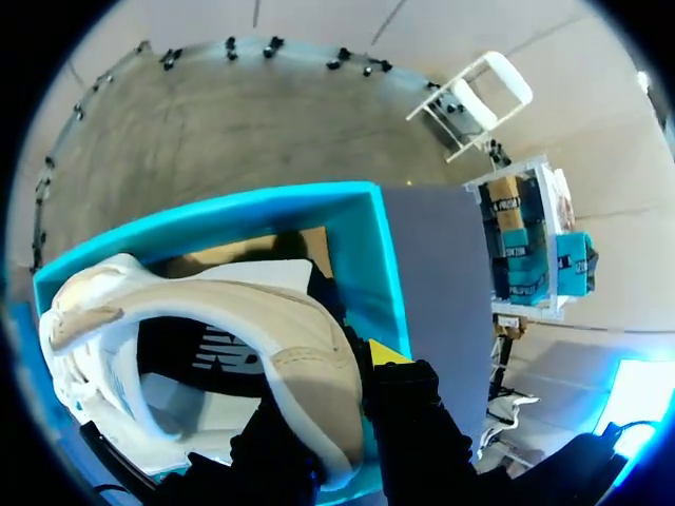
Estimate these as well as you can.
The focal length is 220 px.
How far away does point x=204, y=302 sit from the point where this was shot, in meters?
0.069 m
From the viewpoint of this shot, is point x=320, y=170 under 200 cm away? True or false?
True
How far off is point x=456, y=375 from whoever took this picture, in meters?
0.356 m
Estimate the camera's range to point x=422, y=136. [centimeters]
134.0 cm
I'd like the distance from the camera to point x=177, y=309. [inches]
2.7 in
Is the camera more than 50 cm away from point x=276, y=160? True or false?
True
